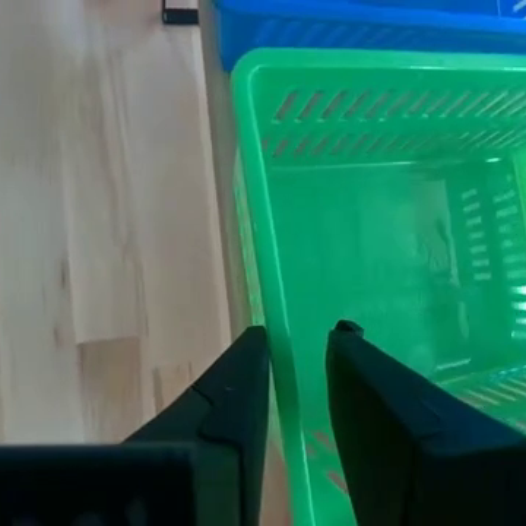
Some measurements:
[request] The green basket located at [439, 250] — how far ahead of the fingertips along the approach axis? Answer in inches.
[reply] Around 3.2 inches.
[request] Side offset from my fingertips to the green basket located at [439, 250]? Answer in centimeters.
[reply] Right 6.3 centimeters.
